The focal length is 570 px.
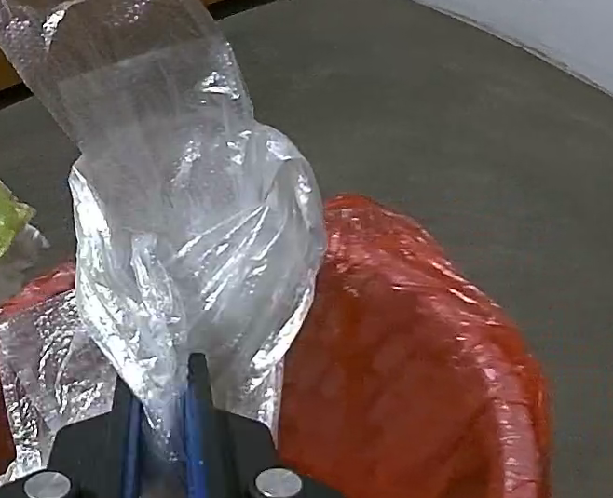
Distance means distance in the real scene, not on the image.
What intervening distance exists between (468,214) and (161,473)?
100.3cm

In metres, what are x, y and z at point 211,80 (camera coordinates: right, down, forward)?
(-0.020, -0.037, 0.121)

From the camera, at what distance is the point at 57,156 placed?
1338 millimetres

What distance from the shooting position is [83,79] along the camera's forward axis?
0.351 feet

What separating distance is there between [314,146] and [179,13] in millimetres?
1143

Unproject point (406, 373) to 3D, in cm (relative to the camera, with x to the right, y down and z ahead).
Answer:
(5.5, 6.6, 30.0)

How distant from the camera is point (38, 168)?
51.56 inches

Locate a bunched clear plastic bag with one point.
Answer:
(166, 148)

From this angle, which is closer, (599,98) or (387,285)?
(387,285)

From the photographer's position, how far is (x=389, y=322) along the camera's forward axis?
0.291 m

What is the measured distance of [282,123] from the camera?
4.348 ft

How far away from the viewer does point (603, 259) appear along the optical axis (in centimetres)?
92.3

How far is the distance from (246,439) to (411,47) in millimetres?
1581

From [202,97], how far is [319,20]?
1740 millimetres

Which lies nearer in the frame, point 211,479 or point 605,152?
point 211,479

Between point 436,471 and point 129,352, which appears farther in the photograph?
point 436,471

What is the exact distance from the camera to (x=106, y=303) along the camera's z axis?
10.4 cm

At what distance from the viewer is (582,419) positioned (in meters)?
0.722
